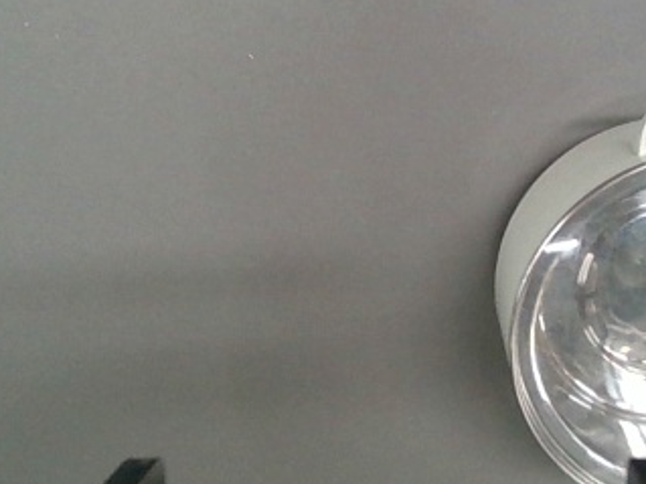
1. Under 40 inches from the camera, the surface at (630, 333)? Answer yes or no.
yes
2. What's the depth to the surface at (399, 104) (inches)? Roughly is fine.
22 inches
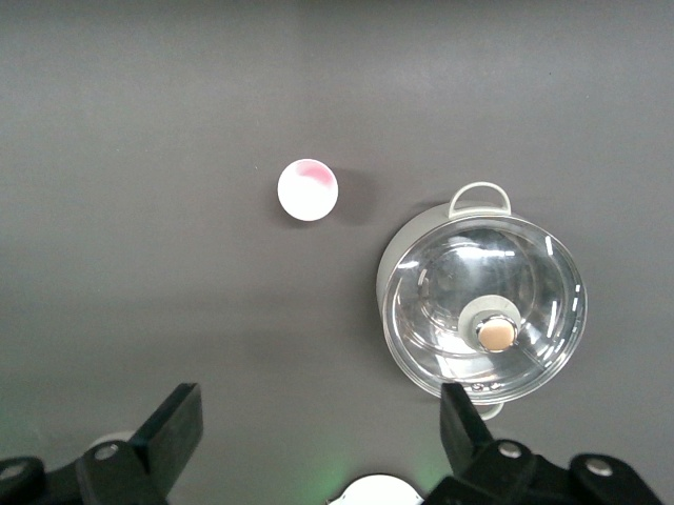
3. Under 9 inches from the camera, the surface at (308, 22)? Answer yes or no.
no
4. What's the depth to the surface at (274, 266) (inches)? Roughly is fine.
25 inches
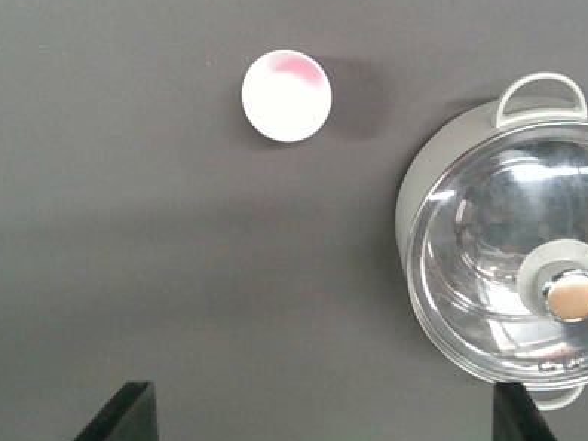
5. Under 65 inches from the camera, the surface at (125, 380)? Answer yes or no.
yes
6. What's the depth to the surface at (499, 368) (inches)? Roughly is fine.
19 inches
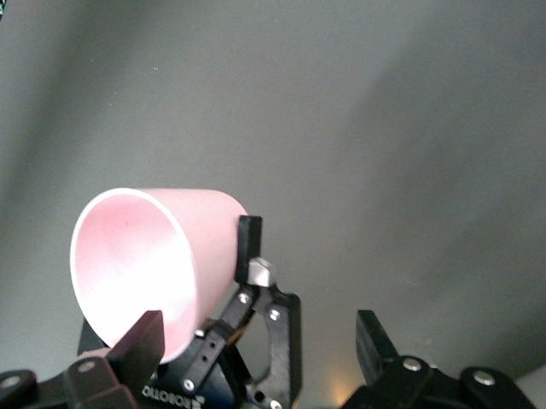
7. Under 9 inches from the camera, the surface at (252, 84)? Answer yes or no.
no
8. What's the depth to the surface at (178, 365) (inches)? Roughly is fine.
8 inches
